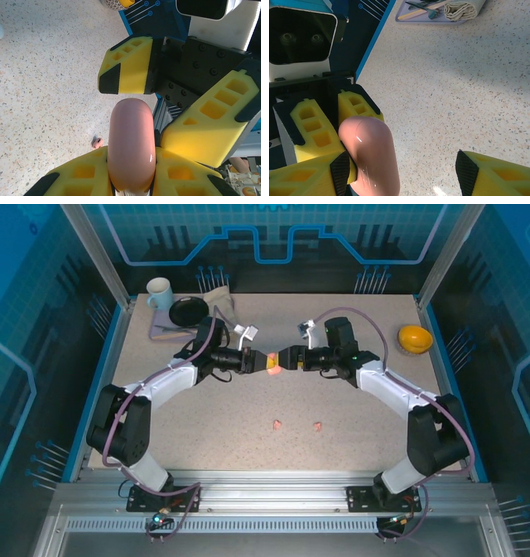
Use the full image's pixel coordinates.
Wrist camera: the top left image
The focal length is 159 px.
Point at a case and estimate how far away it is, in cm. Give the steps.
Position in the image: (131, 143)
Endpoints: (107, 146), (155, 146)
Apparent size = 155 - 107 = 48 px
True size ~ 2.0 cm
Depth = focal length * true size / apparent size = 159 * 2.0 / 48 = 6.6 cm
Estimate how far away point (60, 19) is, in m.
0.329
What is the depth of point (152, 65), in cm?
15.8
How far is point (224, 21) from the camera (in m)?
0.126
